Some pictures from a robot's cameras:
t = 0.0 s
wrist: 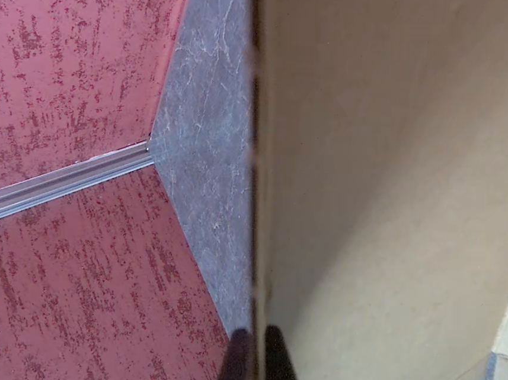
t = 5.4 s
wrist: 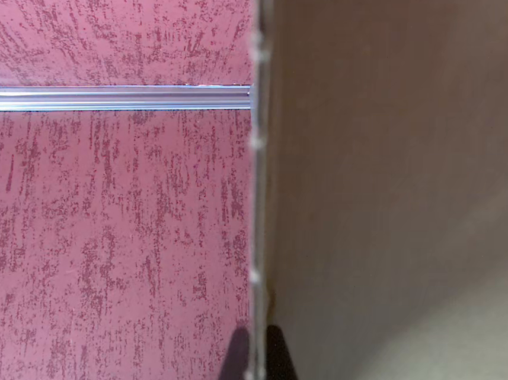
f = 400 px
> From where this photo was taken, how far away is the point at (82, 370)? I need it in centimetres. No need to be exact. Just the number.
70
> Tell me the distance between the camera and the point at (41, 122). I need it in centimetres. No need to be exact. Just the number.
75
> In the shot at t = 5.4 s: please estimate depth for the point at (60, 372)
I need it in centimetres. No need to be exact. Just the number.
69
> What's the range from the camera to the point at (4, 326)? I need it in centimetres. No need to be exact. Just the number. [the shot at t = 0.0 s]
65
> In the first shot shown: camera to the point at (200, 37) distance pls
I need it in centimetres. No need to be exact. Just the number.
44
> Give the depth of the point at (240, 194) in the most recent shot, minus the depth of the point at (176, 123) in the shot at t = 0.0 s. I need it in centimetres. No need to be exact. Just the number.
22
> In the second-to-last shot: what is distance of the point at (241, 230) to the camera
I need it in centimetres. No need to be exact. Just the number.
52
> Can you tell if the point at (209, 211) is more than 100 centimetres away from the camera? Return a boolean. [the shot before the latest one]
False
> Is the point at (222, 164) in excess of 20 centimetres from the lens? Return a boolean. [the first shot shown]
True
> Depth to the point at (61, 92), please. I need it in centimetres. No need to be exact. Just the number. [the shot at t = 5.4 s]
74
